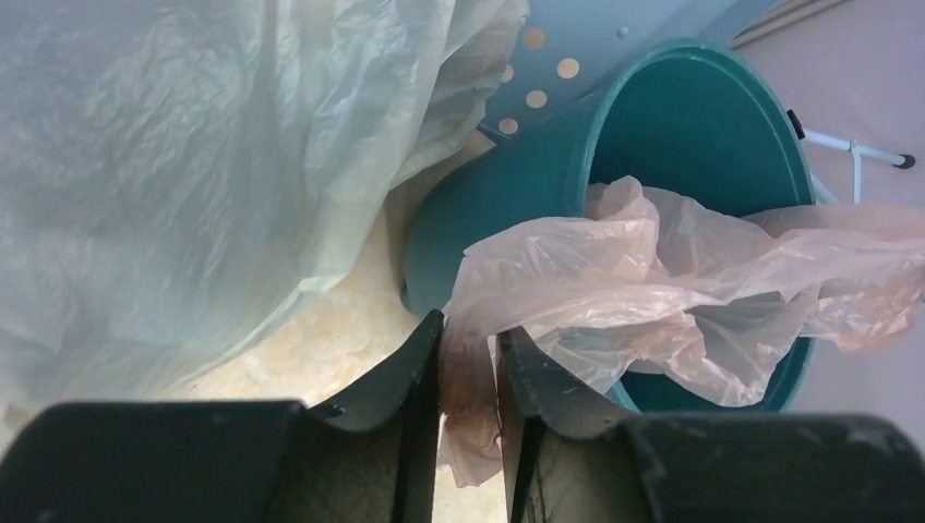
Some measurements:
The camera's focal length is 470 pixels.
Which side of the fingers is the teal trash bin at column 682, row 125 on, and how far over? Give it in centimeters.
Right by 16 cm

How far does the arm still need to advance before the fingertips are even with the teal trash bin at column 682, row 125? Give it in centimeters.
Around 23 cm

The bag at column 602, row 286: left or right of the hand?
Right

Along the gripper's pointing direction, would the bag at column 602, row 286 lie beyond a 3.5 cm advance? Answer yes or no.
No

